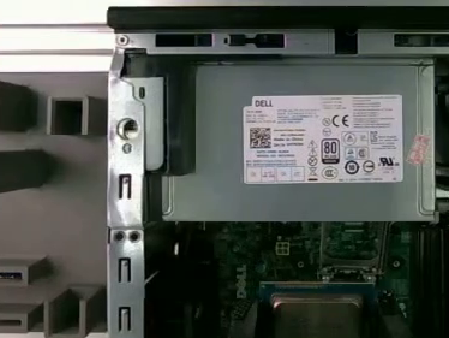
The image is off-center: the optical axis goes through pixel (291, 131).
**What is the camera-relative position of the power supply, in cm, with the axes x right, y down, z forward?**
(1.2, 0.6, 23.2)

